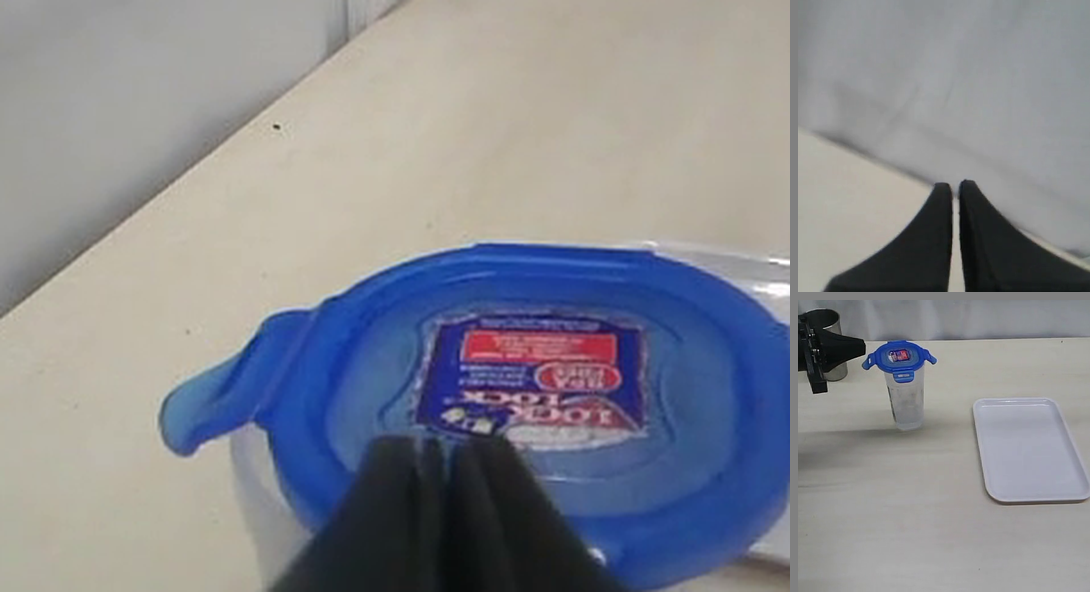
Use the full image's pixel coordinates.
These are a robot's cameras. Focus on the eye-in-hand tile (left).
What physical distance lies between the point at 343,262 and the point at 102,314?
121 mm

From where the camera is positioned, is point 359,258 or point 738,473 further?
point 359,258

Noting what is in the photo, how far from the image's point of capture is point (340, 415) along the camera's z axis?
173 mm

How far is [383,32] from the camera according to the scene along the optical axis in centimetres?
89.6

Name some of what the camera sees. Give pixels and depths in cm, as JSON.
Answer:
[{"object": "blue lid", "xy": [688, 392], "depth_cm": 17.0}]

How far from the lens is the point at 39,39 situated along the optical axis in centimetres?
57.2

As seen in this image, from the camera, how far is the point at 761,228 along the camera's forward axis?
1.938 ft

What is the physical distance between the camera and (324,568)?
0.09m

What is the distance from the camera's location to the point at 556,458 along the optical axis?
15.9 centimetres

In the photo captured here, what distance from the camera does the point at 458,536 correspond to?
0.317 feet

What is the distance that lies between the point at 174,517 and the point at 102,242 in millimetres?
232

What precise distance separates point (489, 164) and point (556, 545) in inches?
23.55

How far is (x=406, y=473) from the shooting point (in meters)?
0.10

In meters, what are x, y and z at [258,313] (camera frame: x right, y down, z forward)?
(-0.067, 0.008, 0.553)

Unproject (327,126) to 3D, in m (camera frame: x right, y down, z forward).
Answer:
(-0.045, -0.113, 0.744)

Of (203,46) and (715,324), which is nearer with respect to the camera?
(715,324)

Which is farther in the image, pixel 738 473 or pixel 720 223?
pixel 720 223
